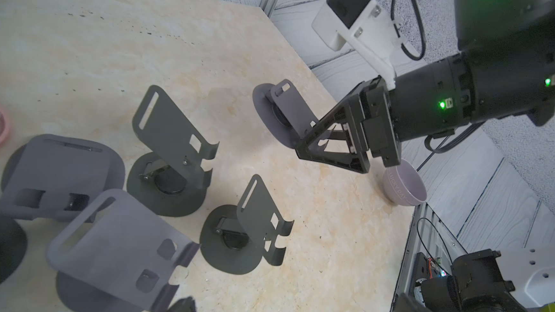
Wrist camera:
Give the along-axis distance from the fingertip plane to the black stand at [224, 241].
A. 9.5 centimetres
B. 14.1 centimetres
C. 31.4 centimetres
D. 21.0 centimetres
B.
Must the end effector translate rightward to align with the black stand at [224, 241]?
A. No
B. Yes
A.
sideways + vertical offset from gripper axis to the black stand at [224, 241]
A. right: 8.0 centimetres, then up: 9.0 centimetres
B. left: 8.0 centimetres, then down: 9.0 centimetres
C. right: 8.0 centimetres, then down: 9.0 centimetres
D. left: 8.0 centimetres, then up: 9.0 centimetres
B.
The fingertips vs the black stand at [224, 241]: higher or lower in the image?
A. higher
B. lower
B.
